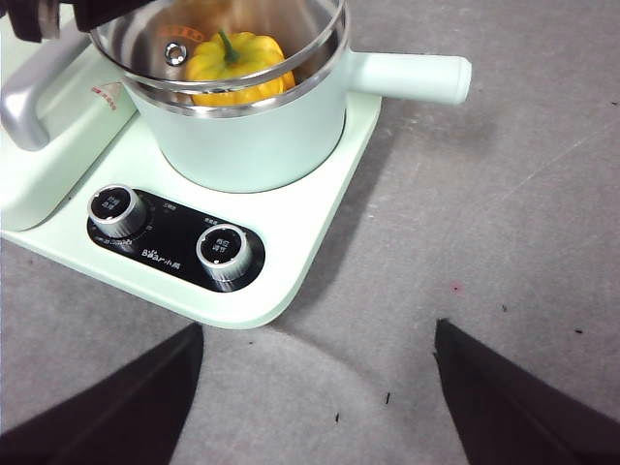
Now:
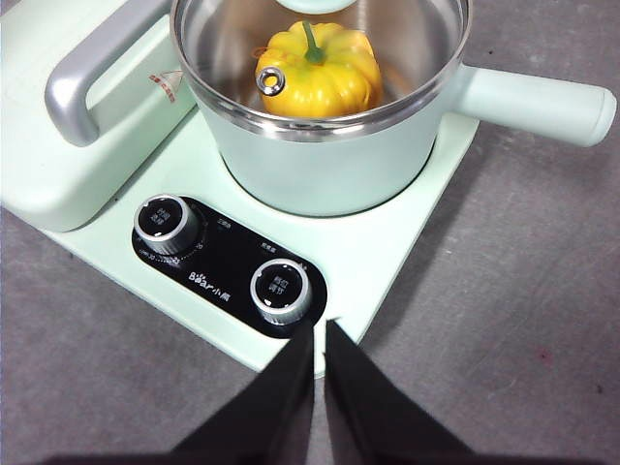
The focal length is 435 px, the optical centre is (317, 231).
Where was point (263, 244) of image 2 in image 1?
[206, 219]
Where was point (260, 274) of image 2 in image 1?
[204, 239]
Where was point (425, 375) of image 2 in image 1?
[360, 317]
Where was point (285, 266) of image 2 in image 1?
[225, 229]
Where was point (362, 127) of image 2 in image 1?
[274, 100]
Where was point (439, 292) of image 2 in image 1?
[366, 249]
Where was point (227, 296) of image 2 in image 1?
[177, 265]
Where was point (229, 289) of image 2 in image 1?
[178, 257]
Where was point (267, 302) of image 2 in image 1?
[212, 260]
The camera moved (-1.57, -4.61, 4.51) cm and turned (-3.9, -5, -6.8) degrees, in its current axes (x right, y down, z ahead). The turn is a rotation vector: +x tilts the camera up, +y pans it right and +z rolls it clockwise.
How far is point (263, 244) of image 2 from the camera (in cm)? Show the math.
Same point in image 1: (206, 219)
Lens distortion: small
Corrected for the turn = (206, 219) rotated by (3.9, 5, 6.8) degrees = (249, 179)
Disparity in y = 179 − 244 = -65 px
Pixels from centre = 179 − 231 = -52 px
Depth = (focal length × move down − pixels from centre × move ahead) / disparity = (435 × (-4.61) − (-52) × 4.51) / (-65) = (-2005.35 − (-234.52)) / (-65) = -1770.83 / (-65) = 27.2 cm
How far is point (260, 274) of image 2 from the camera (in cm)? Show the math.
Same point in image 1: (204, 239)
Lens distortion: small
Corrected for the turn = (204, 239) rotated by (3.9, 5, 6.8) degrees = (245, 199)
Disparity in y = 199 − 274 = -75 px
Pixels from centre = 199 − 231 = -32 px
Depth = (focal length × move down − pixels from centre × move ahead) / disparity = (435 × (-4.61) − (-32) × 4.51) / (-75) = (-2005.35 − (-144.32)) / (-75) = -1861.03 / (-75) = 24.8 cm
